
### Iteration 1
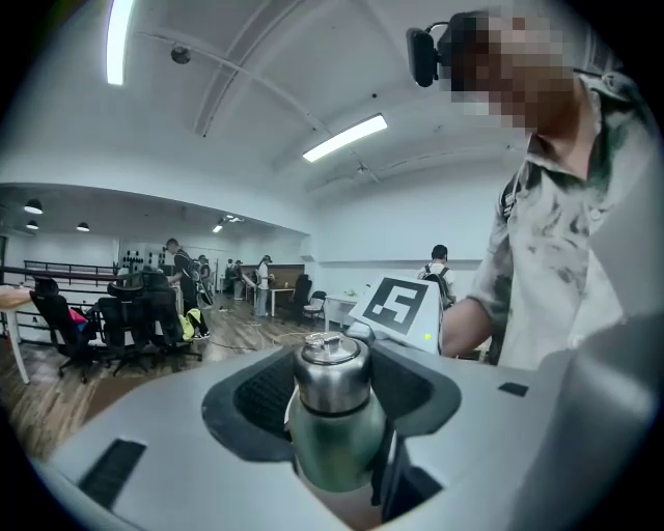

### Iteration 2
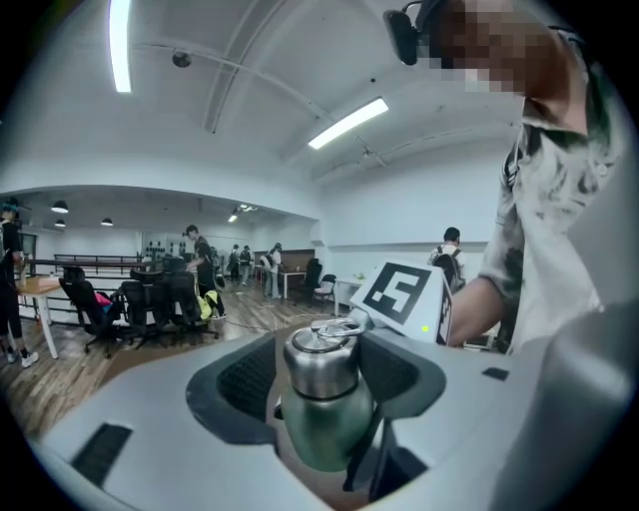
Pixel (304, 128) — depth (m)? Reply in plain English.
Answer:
Maybe 2.33 meters.
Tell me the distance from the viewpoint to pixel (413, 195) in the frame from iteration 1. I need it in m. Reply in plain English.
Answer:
I'd estimate 2.68 meters.
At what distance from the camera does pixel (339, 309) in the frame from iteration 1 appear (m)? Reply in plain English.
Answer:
Maybe 3.78 meters.
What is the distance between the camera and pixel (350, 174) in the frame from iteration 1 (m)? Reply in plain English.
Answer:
Pixel (350, 174) in the frame from iteration 1 sits about 3.07 meters away.
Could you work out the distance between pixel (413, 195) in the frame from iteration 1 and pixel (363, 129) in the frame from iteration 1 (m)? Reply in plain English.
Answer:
1.67 meters or so.
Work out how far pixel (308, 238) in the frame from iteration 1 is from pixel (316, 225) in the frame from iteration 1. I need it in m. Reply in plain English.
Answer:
Around 0.41 meters, point to point.
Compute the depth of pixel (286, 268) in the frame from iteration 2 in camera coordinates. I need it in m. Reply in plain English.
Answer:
Roughly 5.33 meters from the viewpoint.
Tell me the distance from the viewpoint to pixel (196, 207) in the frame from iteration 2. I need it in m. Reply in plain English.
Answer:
Estimated at 4.45 meters.
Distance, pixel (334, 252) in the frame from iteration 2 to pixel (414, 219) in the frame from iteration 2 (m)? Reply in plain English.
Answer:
About 2.11 meters apart.
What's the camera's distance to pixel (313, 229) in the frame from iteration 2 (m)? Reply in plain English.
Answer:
Estimated at 4.24 meters.
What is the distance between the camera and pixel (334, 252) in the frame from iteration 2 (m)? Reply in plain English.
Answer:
About 4.01 meters from the camera.
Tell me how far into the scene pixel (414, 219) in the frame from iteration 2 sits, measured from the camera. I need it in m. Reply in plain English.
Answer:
That's 2.51 meters.
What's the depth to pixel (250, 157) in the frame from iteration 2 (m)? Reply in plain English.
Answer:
About 2.69 meters from the camera.
